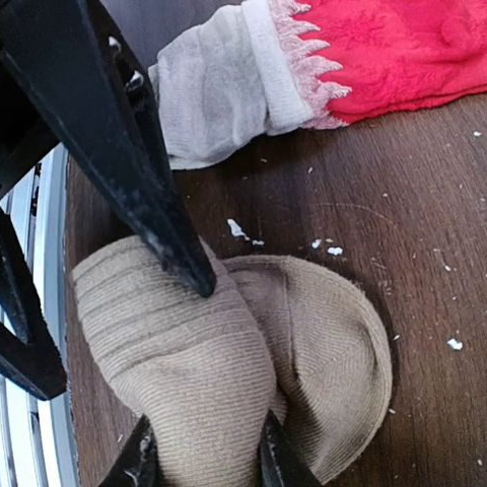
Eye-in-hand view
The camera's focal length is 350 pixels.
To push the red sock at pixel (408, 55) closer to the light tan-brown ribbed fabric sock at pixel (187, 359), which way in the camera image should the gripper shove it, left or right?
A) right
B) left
B) left
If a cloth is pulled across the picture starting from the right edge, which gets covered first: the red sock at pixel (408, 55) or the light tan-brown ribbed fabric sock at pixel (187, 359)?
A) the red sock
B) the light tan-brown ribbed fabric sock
A) the red sock
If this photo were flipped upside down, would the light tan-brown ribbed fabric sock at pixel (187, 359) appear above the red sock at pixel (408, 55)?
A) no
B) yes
B) yes
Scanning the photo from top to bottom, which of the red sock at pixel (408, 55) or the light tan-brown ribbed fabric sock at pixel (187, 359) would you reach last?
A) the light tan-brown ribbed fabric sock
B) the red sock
A) the light tan-brown ribbed fabric sock
